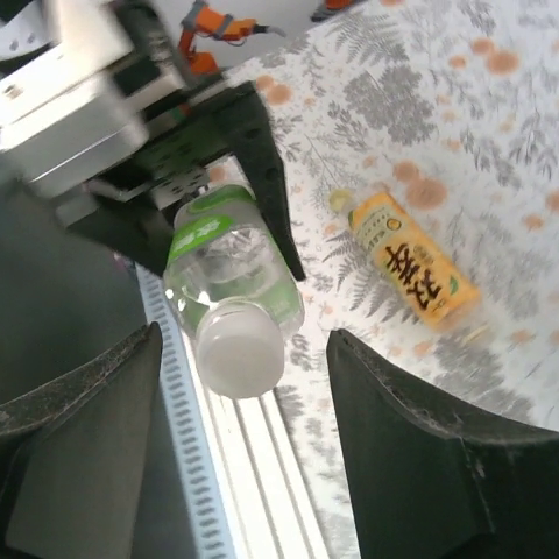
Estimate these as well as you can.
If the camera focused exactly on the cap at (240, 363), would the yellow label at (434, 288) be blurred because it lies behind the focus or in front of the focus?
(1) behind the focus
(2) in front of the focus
(1) behind the focus
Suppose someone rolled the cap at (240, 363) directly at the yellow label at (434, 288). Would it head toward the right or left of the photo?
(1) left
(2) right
(2) right
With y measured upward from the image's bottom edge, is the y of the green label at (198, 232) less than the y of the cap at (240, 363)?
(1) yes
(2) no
(2) no
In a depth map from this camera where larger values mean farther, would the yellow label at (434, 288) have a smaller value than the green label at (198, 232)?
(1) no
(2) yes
(1) no
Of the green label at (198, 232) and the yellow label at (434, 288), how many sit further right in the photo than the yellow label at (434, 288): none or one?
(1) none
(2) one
(1) none
